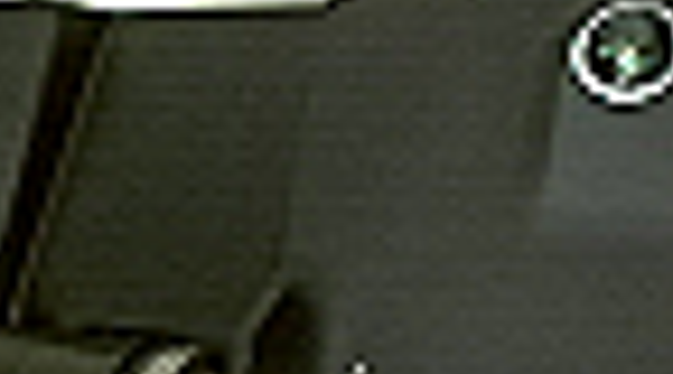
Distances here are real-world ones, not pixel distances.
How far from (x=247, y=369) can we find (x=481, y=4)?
0.785ft

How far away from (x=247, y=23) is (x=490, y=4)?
0.18 metres

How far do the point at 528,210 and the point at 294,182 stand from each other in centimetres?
12.7

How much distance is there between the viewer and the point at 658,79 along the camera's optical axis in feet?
1.46

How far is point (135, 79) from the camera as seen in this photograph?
1.947 feet

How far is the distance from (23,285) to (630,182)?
372mm

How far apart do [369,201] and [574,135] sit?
111 mm

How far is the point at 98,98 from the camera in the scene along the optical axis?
59.6cm

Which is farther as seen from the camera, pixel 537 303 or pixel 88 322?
pixel 88 322

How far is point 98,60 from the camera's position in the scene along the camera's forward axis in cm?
60.4

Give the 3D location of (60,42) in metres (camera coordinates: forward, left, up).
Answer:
(0.582, 0.190, 0.099)

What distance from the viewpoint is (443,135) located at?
0.47m

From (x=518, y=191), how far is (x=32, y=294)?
315mm

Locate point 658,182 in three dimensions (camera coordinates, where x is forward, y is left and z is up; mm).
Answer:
(433, -160, 1)

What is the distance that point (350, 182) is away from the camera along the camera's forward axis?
0.47 metres

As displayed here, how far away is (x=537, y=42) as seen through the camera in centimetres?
47.0

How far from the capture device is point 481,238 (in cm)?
44.4

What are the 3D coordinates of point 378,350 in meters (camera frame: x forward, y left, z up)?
(0.433, -0.021, -0.085)

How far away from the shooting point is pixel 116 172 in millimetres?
562
